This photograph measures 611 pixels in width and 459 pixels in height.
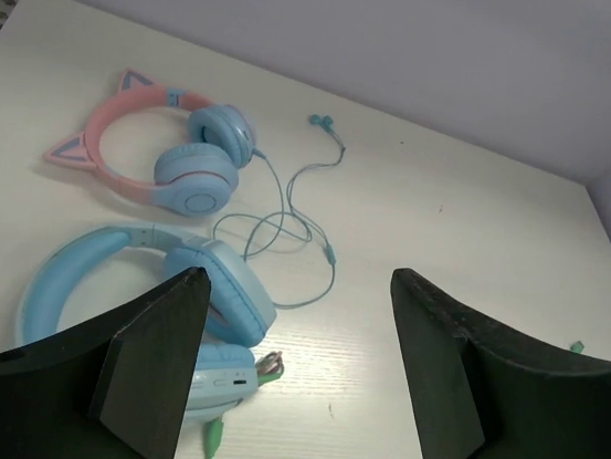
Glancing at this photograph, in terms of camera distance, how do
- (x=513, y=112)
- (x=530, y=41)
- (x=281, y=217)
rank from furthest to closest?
1. (x=513, y=112)
2. (x=530, y=41)
3. (x=281, y=217)

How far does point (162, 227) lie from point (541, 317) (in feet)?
1.905

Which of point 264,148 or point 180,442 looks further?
point 264,148

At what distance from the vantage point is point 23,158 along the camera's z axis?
454 millimetres

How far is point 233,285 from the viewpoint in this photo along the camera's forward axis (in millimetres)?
380

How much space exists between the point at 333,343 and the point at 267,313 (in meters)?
0.128

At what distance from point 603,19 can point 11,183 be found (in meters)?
0.810

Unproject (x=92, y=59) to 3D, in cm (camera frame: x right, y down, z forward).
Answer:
(-27.4, -21.9, 55.6)

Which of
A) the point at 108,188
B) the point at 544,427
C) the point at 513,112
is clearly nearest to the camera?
the point at 544,427

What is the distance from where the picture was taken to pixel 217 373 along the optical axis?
34.2 centimetres

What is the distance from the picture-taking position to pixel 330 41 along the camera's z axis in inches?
25.91

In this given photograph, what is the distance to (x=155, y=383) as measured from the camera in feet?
0.340

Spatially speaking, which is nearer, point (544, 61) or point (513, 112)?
point (544, 61)

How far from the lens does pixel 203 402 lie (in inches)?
13.19

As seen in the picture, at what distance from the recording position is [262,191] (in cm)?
56.4

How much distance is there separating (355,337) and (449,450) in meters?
0.432

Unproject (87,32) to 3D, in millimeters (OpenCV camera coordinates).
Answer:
(-290, -262, 575)

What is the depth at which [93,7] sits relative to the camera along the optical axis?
0.602 metres

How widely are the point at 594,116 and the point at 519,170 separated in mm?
160

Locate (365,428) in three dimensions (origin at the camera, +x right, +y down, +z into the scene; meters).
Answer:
(0.064, 0.212, 0.459)

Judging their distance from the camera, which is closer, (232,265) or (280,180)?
(232,265)

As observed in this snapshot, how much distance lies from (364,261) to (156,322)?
48.6cm

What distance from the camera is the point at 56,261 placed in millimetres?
368
